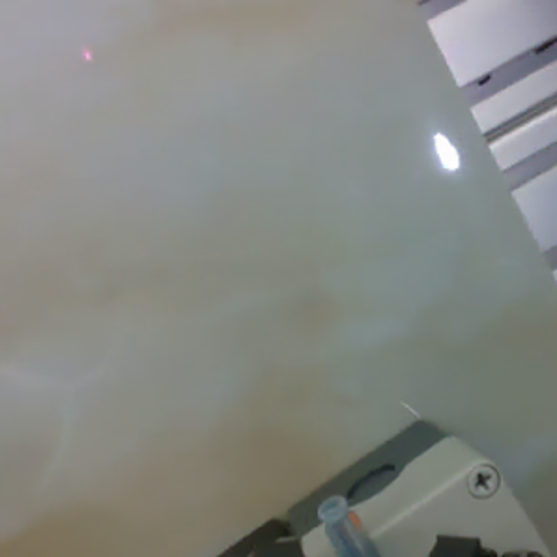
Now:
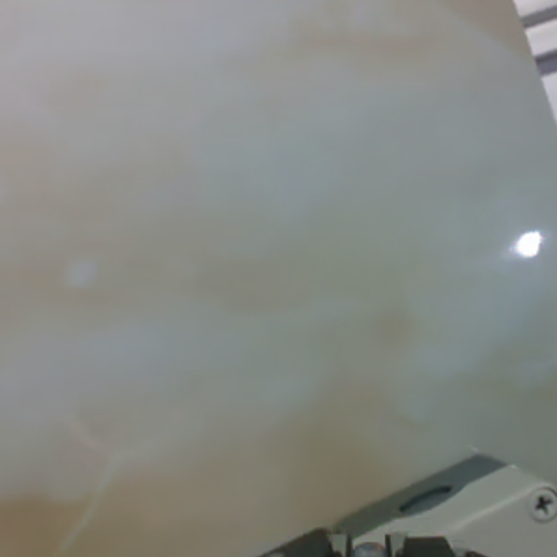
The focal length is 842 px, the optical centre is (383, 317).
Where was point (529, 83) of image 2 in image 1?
[414, 28]
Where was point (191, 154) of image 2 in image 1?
[65, 160]
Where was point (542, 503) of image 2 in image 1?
[482, 480]
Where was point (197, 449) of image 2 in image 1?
[129, 466]
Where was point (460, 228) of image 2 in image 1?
[365, 195]
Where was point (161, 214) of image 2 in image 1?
[45, 229]
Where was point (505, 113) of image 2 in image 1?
[394, 64]
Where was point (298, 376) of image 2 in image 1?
[221, 374]
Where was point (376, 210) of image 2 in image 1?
[274, 189]
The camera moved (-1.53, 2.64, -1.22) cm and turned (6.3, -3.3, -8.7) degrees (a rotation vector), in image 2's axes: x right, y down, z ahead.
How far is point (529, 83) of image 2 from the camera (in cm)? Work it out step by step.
In image 1: (414, 28)
Lens distortion: small
Without the rotation = (414, 28) rotated by (-6.3, 3.3, 8.7) degrees = (496, 138)
Parallax in y = 138 - 83 = 55 px
Pixels from centre = 138 - 317 = -179 px
Depth = (focal length * move down - pixels from centre * move ahead) / parallax = (842 * 2.64 - (-179) * (-1.22)) / 55 = (2222.88 - 218.38) / 55 = 2004.5 / 55 = 36.4 cm
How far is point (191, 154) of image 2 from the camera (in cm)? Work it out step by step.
In image 1: (65, 160)
Lens distortion: small
Without the rotation = (65, 160) rotated by (-6.3, 3.3, 8.7) degrees = (143, 215)
Parallax in y = 215 - 154 = 61 px
Pixels from centre = 215 - 317 = -102 px
Depth = (focal length * move down - pixels from centre * move ahead) / parallax = (842 * 2.64 - (-102) * (-1.22)) / 61 = (2222.88 - 124.44) / 61 = 2098.44 / 61 = 34.4 cm
